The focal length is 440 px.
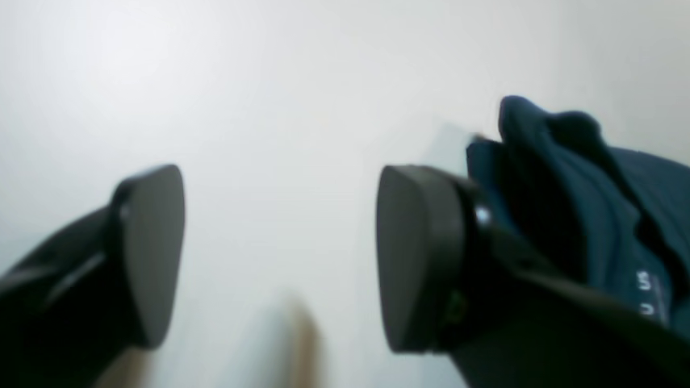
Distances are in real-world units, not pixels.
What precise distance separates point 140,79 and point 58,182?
46 mm

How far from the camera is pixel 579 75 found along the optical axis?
0.273 m

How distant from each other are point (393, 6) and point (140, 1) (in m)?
0.113

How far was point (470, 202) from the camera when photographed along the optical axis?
0.084m

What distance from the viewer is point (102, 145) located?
13.8cm

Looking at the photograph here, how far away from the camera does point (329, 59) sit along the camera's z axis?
0.623 ft

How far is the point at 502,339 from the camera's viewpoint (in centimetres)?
7.9

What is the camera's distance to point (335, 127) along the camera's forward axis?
0.605ft

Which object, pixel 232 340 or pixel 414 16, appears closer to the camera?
pixel 232 340

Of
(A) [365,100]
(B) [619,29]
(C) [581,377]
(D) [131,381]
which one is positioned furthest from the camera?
(B) [619,29]

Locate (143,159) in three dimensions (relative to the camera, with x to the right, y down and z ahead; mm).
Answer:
(-69, -12, 143)

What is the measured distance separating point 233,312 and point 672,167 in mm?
245

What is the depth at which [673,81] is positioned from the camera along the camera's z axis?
0.323 metres

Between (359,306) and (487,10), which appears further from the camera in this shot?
(487,10)

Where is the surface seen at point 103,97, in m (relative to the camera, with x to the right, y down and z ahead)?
(-0.082, -0.033, 0.141)

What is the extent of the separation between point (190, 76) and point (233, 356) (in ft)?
0.335

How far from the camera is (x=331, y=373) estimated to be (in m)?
0.160
